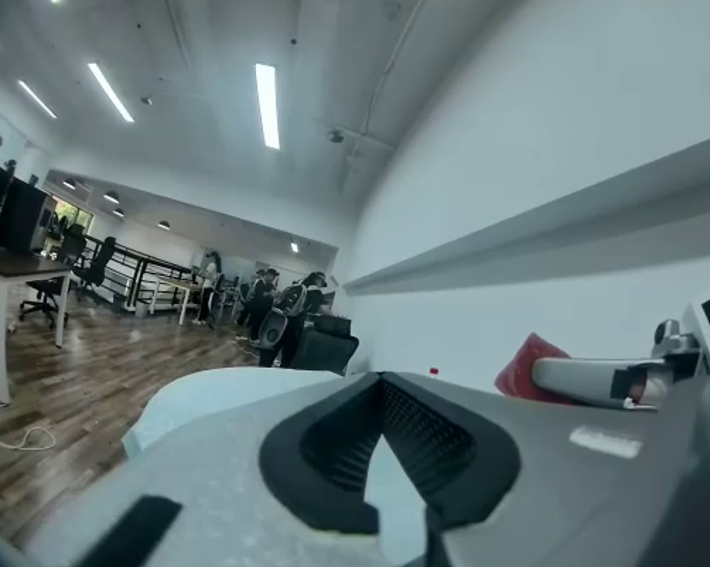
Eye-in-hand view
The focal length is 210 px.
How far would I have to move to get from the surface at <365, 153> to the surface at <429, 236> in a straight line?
Best guess: 2.12 m.

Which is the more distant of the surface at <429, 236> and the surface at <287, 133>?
The surface at <287, 133> is further.

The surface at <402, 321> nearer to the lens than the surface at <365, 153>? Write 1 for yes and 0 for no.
1

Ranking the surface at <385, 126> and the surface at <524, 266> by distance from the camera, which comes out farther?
The surface at <385, 126> is farther.

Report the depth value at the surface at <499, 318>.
About 0.70 m from the camera.

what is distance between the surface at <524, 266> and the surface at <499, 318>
approx 0.22 m

